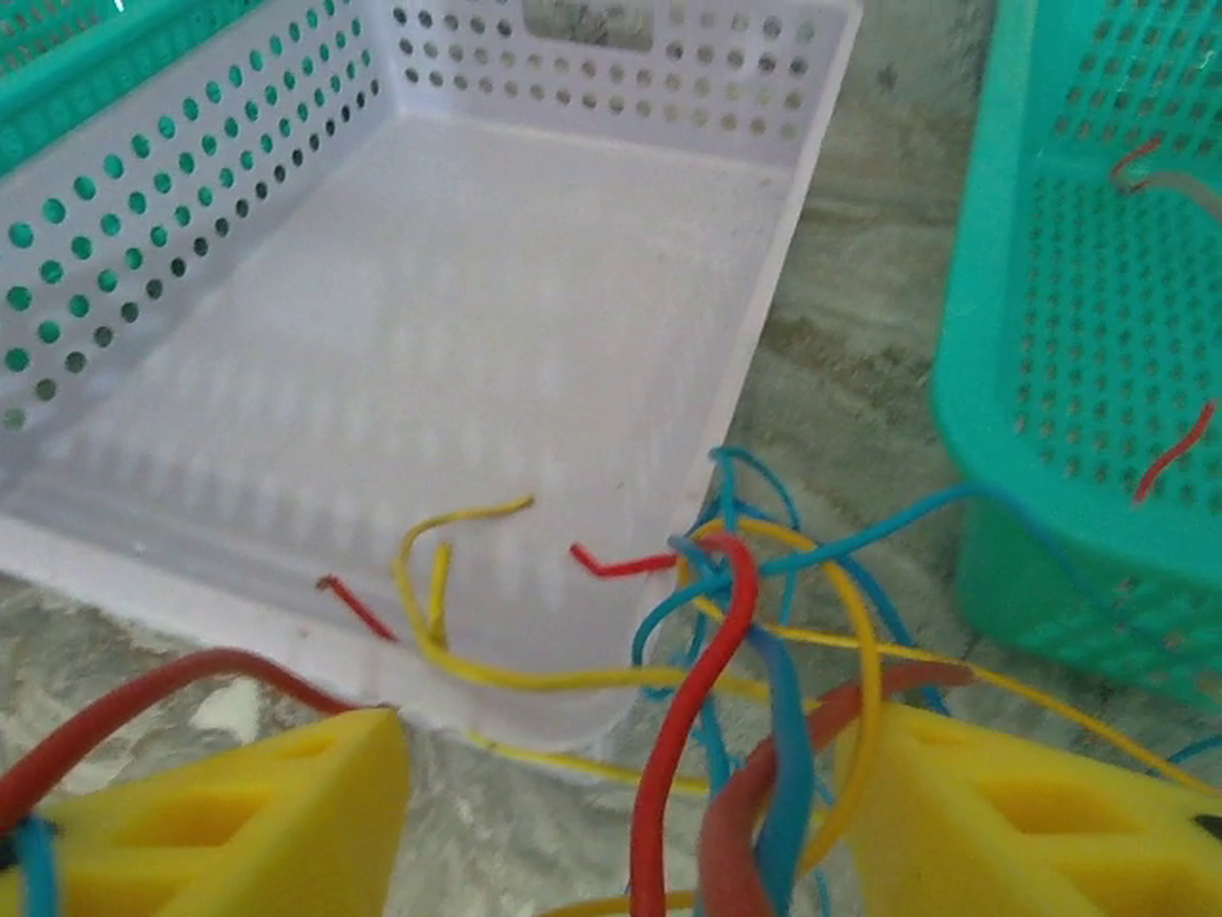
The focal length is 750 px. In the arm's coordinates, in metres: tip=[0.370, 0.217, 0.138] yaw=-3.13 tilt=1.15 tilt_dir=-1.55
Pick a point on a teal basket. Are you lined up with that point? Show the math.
Teal basket: at (1079, 352)
Spot straight below the gripper: (641, 912)
Gap right in the image ≈ 0.182 m
Gap up in the image ≈ 0.187 m
Image right, in the arm's axes = (cos(yaw), sin(yaw)) = (cos(-3.13), sin(-3.13)) = (-1.000, -0.012)
Image up, in the arm's axes = (-sin(yaw), cos(yaw)) = (0.012, -1.000)
Move = gap right × image right + gap up × image up = 0.182 × (-1.000, -0.012) + 0.187 × (0.012, -1.000) = (-0.180, -0.189) m
Goal = tip + move = (0.370, 0.217) + (-0.180, -0.189) = (0.190, 0.028) m
Length of the move = √((-0.180)² + (-0.189)²) = 0.261 m
Lined up (within 0.02 m)? 0.261 ≥ 0.02, so no
